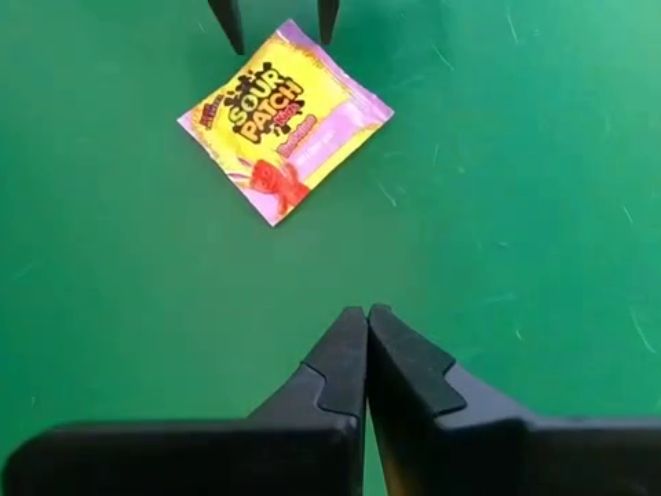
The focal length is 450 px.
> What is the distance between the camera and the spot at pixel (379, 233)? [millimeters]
Somewhere near 213mm.
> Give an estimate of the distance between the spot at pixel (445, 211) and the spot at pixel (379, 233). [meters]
Close to 0.033m.
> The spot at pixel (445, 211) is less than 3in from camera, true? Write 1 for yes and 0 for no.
0
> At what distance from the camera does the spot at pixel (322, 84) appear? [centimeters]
22.8cm from the camera.
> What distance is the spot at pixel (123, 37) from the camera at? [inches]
About 10.2in.
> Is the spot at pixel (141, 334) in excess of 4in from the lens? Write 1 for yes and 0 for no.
1
